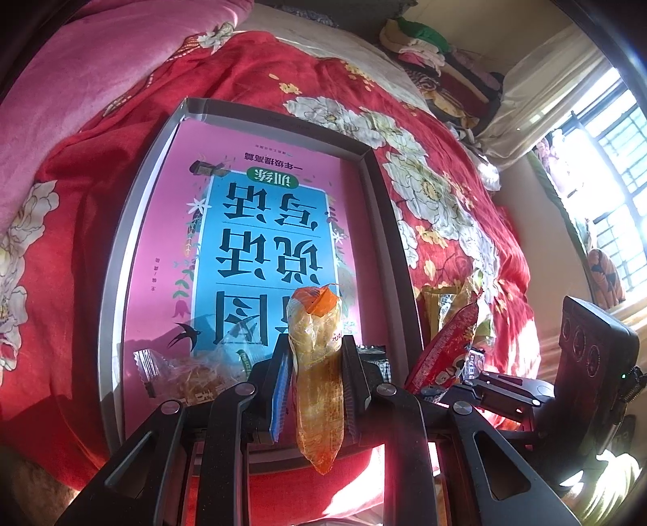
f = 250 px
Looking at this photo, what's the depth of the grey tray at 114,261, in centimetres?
About 11.2 centimetres.
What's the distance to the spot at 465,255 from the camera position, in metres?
About 0.306 metres.
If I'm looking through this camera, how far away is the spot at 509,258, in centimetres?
About 38.0 centimetres.
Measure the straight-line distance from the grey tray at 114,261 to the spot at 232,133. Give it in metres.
About 0.173 metres.
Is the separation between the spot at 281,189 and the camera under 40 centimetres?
Yes.
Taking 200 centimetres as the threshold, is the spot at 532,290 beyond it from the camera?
No.
